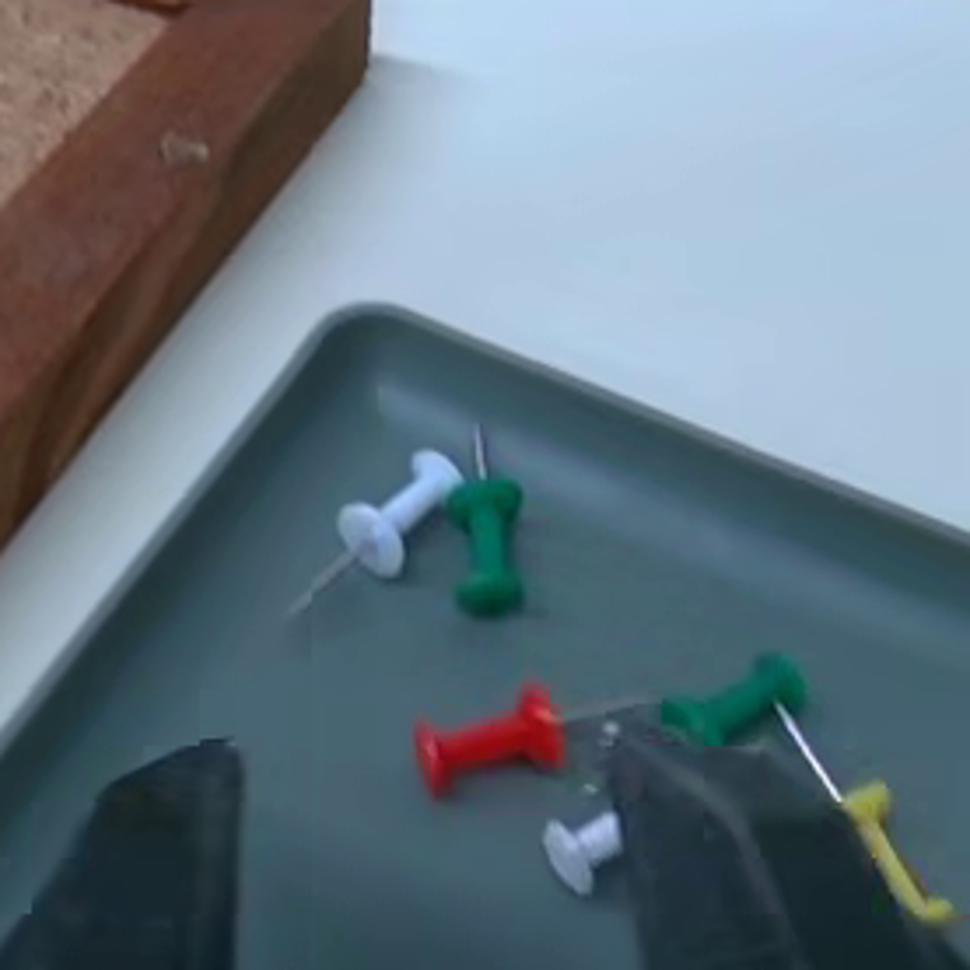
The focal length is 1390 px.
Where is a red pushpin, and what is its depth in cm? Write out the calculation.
Position in the image: (495, 747)
Edge pixels: (420, 756), (562, 722)
Size in pixels = sqrt((562 - 420)^2 + (756 - 722)^2) = 146 px
Real size ≈ 1.5 cm
Depth = focal length * real size / size in pixels = 1390 * 1.5 / 146 = 14.3 cm
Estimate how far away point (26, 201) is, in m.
0.157
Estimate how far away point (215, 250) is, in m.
0.168
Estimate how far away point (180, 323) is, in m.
0.168
